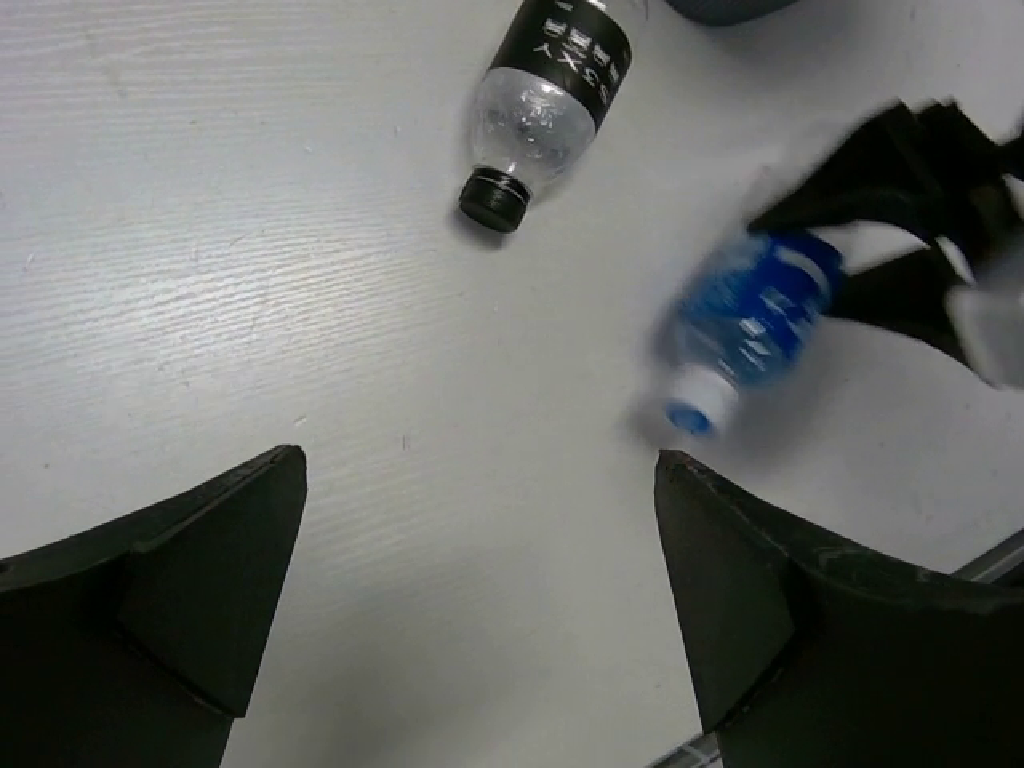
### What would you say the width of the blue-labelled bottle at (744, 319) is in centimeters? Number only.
6.2

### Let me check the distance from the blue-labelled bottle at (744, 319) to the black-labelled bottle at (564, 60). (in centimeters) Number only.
14.4

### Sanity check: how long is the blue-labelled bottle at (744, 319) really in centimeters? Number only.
11.1

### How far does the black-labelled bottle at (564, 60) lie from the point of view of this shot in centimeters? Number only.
28.0

